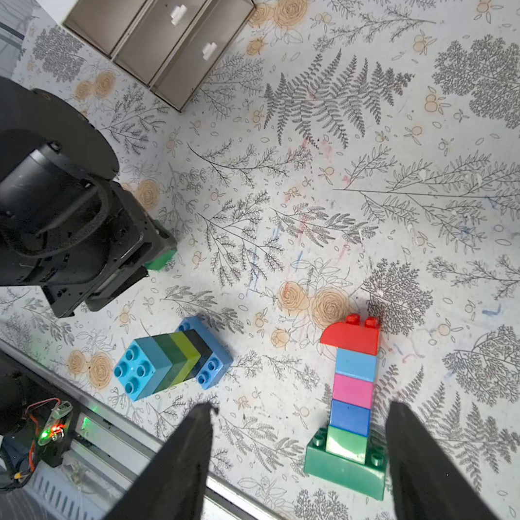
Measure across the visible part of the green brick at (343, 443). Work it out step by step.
Physical size ≈ 3.1 cm
Edge pixels: (326, 438), (366, 451)
Size in pixels = √((366 − 326)² + (451 − 438)²) = 42 px
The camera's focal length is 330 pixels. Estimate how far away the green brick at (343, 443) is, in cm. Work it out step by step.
Distance from the camera = focal length × physical size / size in pixels = 330 × 3.1 / 42 = 24.4 cm
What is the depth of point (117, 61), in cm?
31.9
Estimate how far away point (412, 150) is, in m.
0.31
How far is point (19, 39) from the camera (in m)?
0.58
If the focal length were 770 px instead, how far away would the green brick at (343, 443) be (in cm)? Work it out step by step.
Distance from the camera = focal length × physical size / size in pixels = 770 × 3.1 / 42 = 56.8 cm
